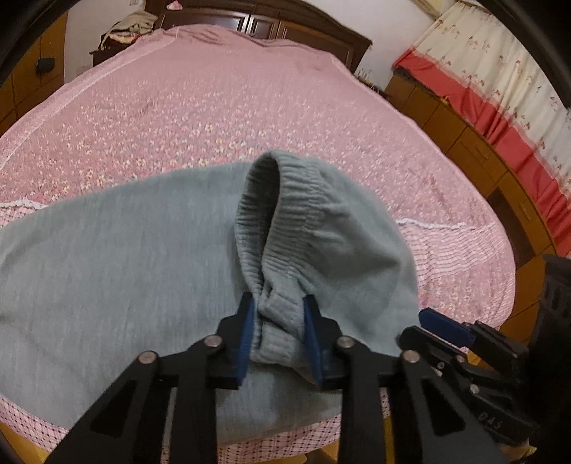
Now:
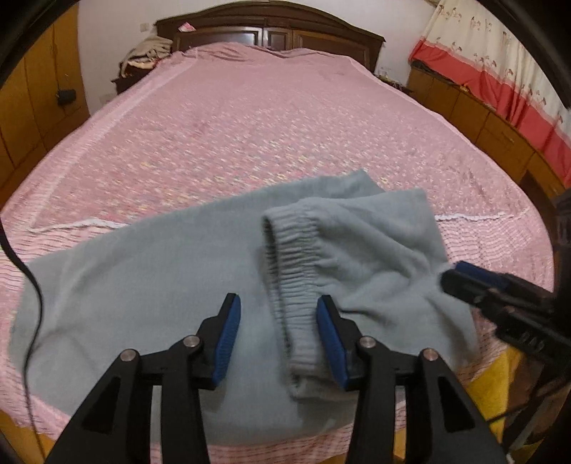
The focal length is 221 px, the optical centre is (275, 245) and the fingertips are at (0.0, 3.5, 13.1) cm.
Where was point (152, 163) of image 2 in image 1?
[87, 143]
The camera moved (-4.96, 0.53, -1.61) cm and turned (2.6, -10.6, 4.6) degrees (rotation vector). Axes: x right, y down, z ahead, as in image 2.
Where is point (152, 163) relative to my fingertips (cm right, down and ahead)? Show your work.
Same point in image 1: (87, 143)
Lens distortion: too large to triangulate
Estimated depth ≈ 24.5 cm
Right of the camera ≈ -16.2 cm
Down from the camera ≈ -10.9 cm
From the fingertips = (right, down, depth) − fingertips = (-16.2, -10.9, 24.5) − (0.0, 3.5, 13.1) = (-16.2, -14.4, 11.4) cm
Between the fingers? no
